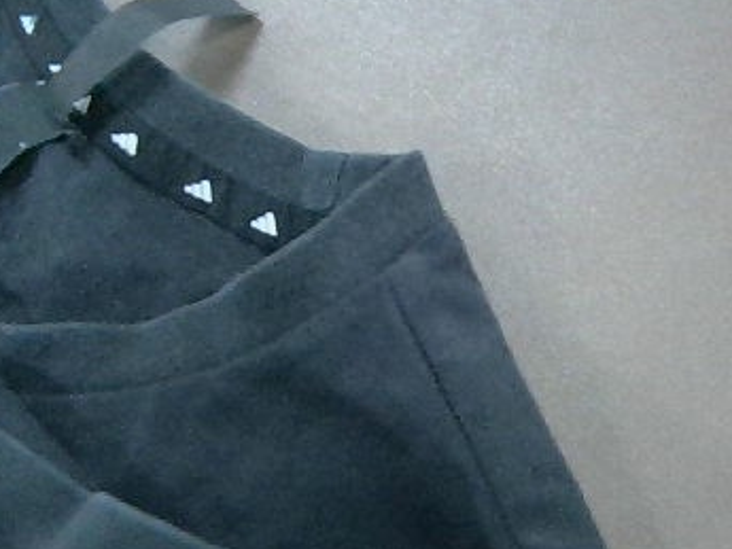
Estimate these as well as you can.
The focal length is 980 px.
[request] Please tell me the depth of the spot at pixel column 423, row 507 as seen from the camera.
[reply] around 173 mm
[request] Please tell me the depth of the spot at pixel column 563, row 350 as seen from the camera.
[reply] around 183 mm
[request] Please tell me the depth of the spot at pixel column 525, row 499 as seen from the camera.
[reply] around 166 mm
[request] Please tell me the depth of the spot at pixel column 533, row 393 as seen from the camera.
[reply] around 181 mm
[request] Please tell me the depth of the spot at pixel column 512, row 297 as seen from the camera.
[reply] around 190 mm
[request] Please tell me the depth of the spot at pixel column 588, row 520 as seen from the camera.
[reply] around 163 mm
